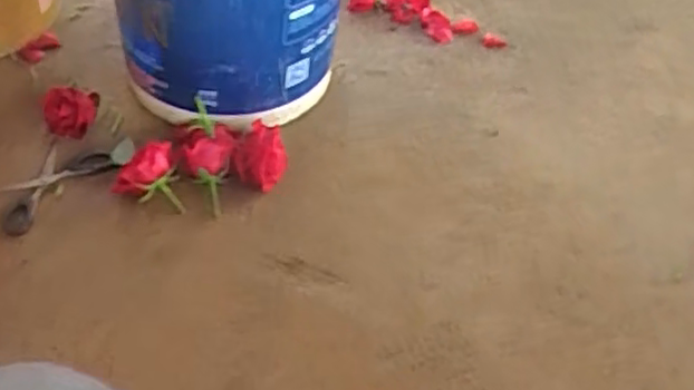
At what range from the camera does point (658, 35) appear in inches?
48.40

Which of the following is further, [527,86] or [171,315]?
[527,86]

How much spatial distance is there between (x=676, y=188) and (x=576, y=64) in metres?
0.269

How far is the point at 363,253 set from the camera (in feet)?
2.807

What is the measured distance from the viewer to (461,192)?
936 mm

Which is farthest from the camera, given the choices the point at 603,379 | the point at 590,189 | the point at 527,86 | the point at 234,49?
the point at 527,86

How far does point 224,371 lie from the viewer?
2.484 feet

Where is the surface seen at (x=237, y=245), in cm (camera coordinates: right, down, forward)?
(-11.7, 5.4, 84.6)

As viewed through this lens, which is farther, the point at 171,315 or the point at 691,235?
the point at 691,235

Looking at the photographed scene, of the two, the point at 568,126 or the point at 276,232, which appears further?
the point at 568,126

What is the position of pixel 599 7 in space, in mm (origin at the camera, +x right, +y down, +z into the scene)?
(370, -279, 1220)

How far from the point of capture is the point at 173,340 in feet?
2.565

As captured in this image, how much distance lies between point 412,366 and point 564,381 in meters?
0.141

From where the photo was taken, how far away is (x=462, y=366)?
775 mm

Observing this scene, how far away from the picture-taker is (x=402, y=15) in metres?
1.178

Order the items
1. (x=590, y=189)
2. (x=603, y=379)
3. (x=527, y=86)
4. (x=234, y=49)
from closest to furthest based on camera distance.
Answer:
(x=603, y=379)
(x=234, y=49)
(x=590, y=189)
(x=527, y=86)

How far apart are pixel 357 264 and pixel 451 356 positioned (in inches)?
5.27

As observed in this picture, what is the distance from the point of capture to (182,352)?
77.6 centimetres

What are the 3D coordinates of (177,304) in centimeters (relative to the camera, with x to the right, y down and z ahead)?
(-17.0, 11.1, 80.0)

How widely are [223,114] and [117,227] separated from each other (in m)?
0.182

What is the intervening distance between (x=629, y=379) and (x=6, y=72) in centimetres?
81.5

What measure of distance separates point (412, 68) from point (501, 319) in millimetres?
426

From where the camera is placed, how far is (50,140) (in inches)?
36.41
